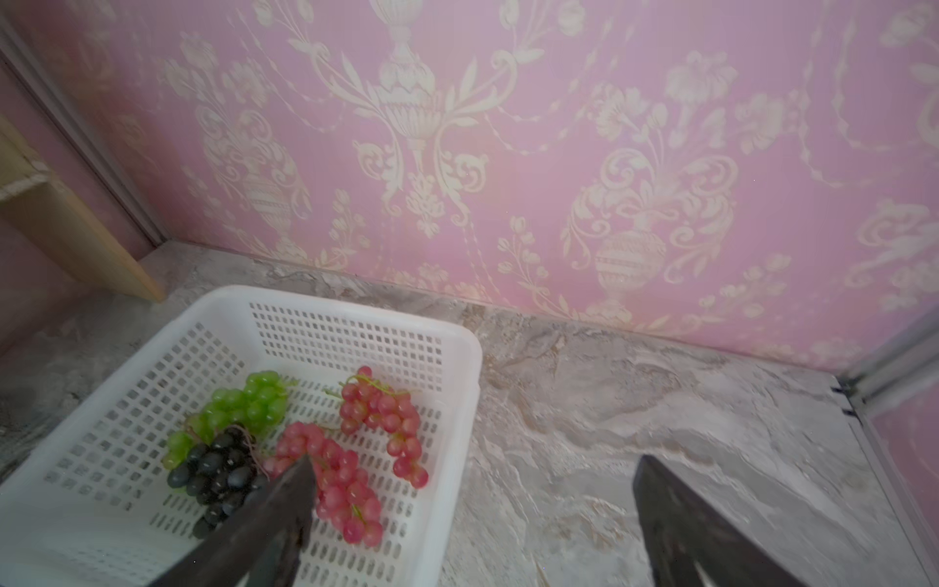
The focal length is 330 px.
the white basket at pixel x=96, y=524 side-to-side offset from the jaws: 0.342 metres to the left
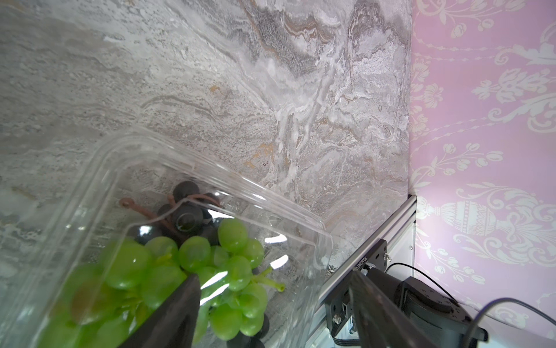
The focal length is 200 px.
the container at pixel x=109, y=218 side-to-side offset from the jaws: 0.110 metres to the left
